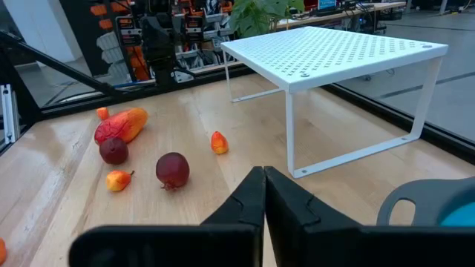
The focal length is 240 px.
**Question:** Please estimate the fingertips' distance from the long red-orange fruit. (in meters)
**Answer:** 0.398

